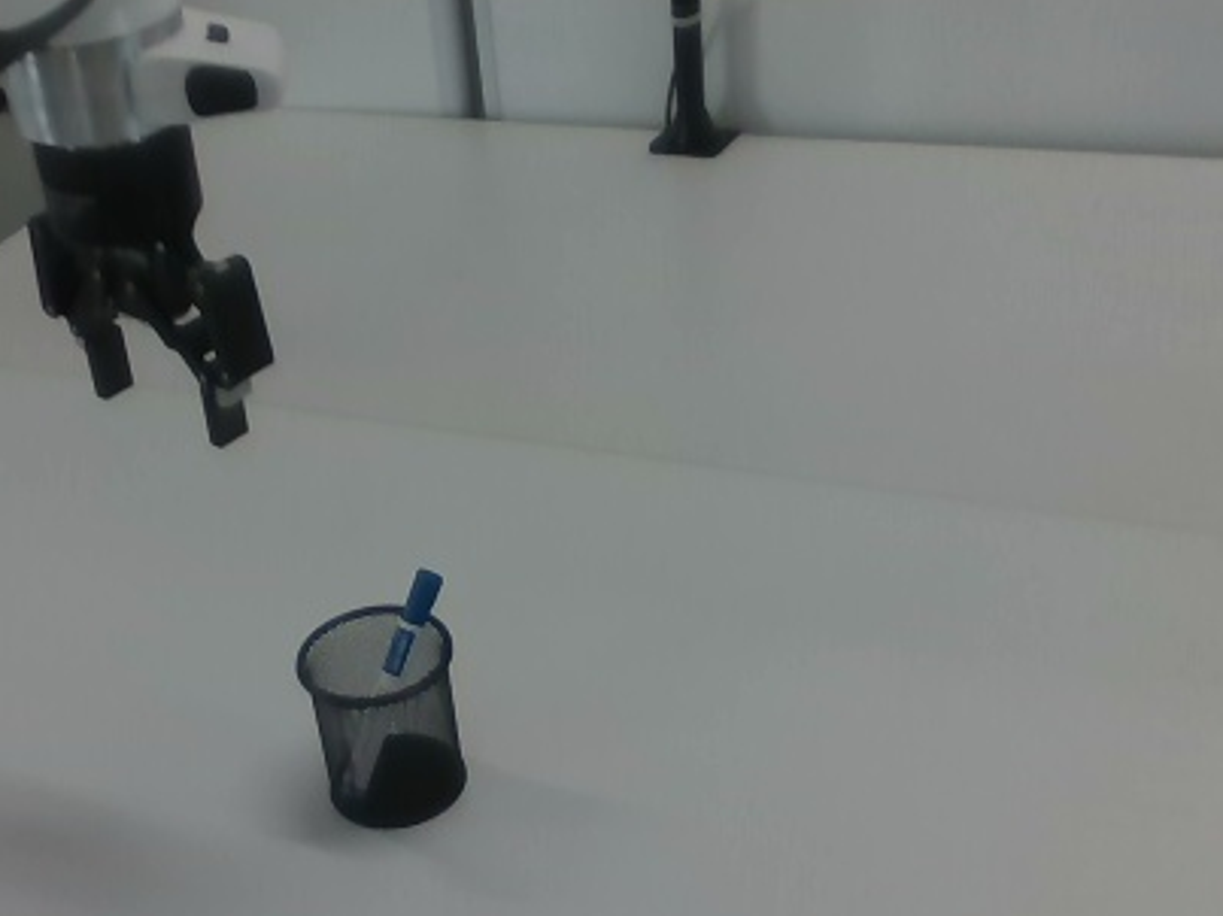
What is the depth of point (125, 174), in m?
0.85
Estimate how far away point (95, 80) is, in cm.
82.2
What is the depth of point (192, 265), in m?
0.89
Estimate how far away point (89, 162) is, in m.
0.85
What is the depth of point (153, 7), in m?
0.82
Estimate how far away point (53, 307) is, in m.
0.97
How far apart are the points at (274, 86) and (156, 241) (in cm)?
9.5
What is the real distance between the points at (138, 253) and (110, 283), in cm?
3.6
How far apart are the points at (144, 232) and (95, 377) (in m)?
0.13
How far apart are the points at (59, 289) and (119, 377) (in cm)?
5.9
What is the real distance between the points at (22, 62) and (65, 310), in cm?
17.9
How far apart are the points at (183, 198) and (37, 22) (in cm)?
14.2
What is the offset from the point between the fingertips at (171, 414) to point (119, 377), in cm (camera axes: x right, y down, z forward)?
-3.1, -2.1, 2.4
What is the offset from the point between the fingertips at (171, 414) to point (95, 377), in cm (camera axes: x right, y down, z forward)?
-4.2, -2.0, 1.3
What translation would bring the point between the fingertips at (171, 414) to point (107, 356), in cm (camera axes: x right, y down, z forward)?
-3.6, -3.1, 1.2
